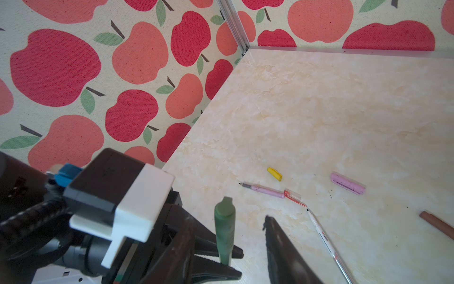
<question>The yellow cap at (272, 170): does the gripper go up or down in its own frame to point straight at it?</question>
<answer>It's down in the gripper's frame.</answer>
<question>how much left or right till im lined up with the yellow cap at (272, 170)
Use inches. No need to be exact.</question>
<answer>Around 4 inches to the right.</answer>
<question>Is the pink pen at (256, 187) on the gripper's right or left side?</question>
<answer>The pink pen at (256, 187)? right.</answer>
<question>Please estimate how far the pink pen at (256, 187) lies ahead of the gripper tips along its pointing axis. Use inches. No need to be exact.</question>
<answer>Something like 9 inches.</answer>
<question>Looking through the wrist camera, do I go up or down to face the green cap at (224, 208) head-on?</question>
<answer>Should be up.</answer>
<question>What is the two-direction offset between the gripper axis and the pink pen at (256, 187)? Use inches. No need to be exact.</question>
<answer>Shift 3 inches to the right and 8 inches down.</answer>
